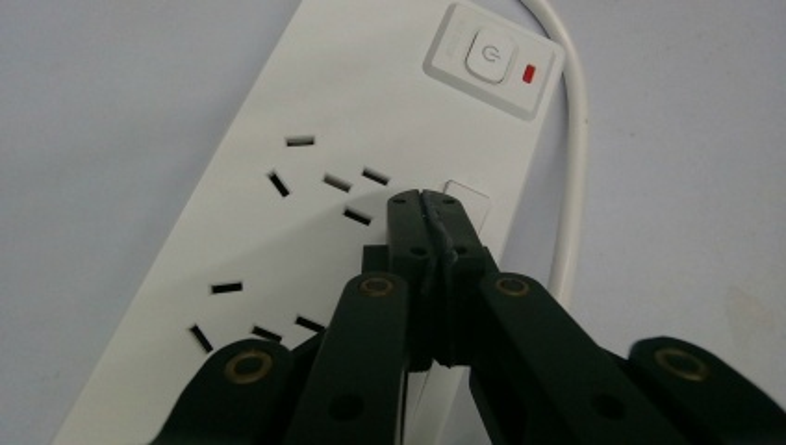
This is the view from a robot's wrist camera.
<question>Which direction must the red indicator be moved, horizontally, to be centred in the photograph?</question>
<answer>Left.</answer>
<question>Is the power button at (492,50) too wide to fit between gripper fingers opened all the way to 3 centimeters?</question>
<answer>Nope.</answer>
<question>Looking through the camera, how would the red indicator at (531,67) have to move, left/right, up/down and forward/back, to end up at the power button at (492,50)?</question>
<answer>1.3 centimeters to the left, then 0.4 centimeters up, then 0.2 centimeters back.</answer>
